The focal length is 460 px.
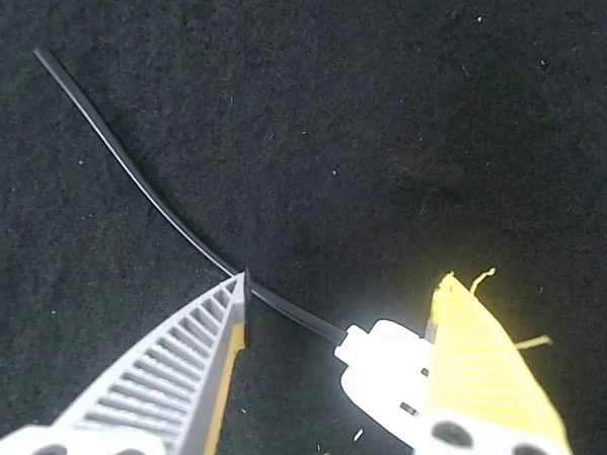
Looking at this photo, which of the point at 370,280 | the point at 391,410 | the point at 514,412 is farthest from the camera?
the point at 370,280

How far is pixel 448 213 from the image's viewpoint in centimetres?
16.3

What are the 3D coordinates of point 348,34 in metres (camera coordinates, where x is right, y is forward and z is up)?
(0.016, 0.163, 0.068)

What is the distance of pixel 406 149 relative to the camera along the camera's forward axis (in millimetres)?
162

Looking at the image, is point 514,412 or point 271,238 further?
point 271,238

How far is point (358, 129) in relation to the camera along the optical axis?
0.527 ft

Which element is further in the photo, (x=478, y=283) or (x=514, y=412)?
(x=478, y=283)

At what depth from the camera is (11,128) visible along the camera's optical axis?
14.6cm

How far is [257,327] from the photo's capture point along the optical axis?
0.497 ft

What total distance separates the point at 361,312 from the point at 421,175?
0.052 m

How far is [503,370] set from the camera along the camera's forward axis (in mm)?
92

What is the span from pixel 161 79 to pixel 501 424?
0.137 m

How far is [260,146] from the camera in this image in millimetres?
156

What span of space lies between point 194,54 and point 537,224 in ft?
0.440

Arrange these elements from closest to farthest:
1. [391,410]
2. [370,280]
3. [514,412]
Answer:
1. [514,412]
2. [391,410]
3. [370,280]

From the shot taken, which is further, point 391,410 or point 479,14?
point 479,14

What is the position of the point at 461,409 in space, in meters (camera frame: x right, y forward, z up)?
(0.029, 0.086, -0.033)

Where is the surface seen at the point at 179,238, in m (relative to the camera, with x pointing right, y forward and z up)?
(-0.040, 0.150, -0.004)

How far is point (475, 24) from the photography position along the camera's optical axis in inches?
6.67

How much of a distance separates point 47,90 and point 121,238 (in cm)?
5.4

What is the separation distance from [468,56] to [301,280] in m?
0.101

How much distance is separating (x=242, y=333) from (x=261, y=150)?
6.7cm

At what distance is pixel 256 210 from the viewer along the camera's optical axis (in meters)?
0.154
